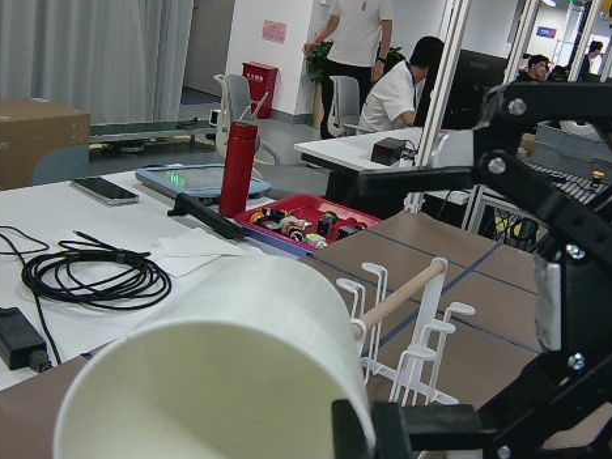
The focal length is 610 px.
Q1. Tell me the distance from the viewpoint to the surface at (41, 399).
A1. 62.6 cm

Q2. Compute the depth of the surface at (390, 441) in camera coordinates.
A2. 13.5 cm

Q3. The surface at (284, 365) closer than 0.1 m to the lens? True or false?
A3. False

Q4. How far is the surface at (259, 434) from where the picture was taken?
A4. 19.7 cm

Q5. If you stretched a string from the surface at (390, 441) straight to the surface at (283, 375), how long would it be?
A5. 7.4 cm

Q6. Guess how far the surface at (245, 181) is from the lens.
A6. 141.7 cm

